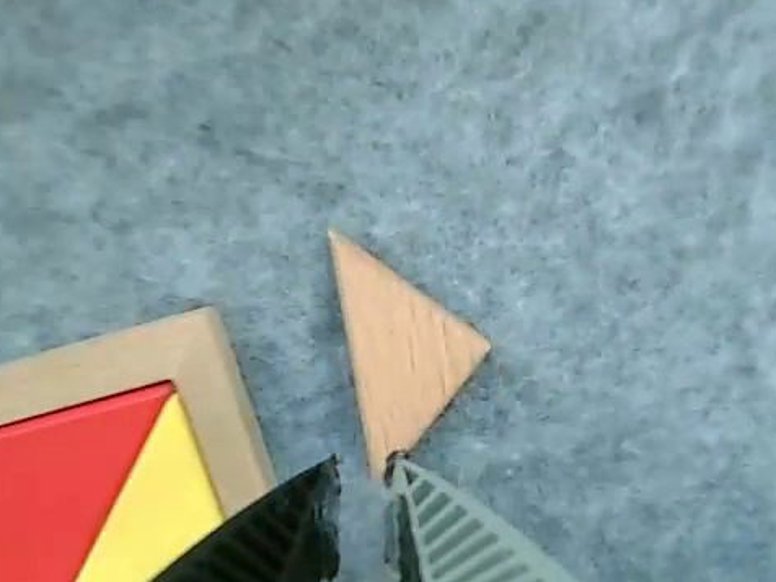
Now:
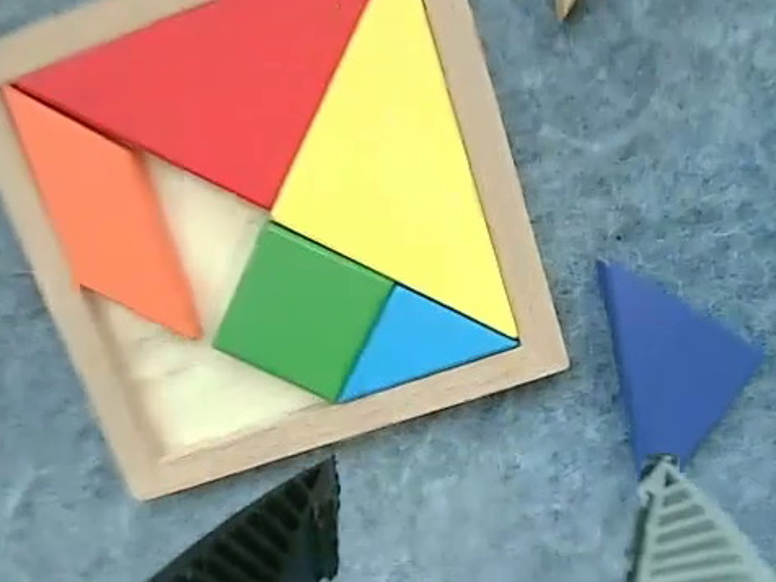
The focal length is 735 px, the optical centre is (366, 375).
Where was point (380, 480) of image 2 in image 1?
out of view
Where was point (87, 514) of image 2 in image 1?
out of view
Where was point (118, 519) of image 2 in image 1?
out of view
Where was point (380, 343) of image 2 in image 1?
out of view
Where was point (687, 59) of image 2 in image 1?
[531, 523]
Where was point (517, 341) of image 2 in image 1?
out of view
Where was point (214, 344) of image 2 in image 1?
out of view
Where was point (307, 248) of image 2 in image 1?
out of view
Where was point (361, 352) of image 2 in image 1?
out of view
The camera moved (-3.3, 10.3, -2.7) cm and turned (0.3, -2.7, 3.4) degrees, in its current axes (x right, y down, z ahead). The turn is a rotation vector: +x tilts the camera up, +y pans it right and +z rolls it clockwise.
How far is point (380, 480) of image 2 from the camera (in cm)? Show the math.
Match in image 1: out of view, so can't triangulate
Depth by eye ≈ 20.5 cm
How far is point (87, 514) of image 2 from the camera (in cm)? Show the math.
Match in image 1: out of view, so can't triangulate
Depth by eye ≈ 21.2 cm
